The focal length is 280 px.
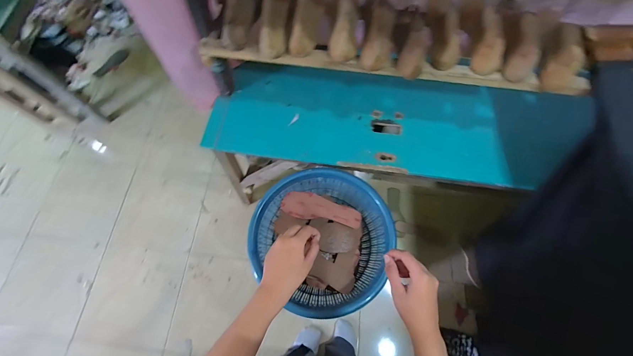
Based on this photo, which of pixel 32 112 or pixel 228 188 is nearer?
pixel 228 188

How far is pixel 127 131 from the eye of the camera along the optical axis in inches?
66.49

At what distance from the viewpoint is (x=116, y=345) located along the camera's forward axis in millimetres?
1173

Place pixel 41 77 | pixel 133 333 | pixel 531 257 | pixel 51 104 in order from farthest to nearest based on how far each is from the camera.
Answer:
1. pixel 51 104
2. pixel 41 77
3. pixel 133 333
4. pixel 531 257

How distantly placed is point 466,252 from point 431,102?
2.603 feet

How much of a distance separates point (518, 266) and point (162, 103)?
1915 millimetres

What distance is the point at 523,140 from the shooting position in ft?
3.13

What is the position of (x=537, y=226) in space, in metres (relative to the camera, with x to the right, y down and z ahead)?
(0.650, 0.143, 0.832)

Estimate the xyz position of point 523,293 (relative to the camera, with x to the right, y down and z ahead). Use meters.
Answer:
(0.658, 0.368, 0.902)

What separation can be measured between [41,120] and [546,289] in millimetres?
2623

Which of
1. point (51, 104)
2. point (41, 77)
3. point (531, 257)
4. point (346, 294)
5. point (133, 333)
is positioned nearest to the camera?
point (346, 294)

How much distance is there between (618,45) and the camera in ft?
2.07

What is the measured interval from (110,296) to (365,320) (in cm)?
114.1

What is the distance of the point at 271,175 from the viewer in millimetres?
979

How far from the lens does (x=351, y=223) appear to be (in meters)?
0.85

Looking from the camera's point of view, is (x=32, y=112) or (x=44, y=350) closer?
(x=44, y=350)

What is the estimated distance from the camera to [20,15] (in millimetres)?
1204

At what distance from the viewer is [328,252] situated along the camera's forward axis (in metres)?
0.82

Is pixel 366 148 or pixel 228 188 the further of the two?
pixel 228 188

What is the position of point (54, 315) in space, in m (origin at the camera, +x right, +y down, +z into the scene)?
(-1.368, 0.716, 1.479)

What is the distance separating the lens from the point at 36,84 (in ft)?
4.68

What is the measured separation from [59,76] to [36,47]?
0.530ft

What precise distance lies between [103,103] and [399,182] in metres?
1.80
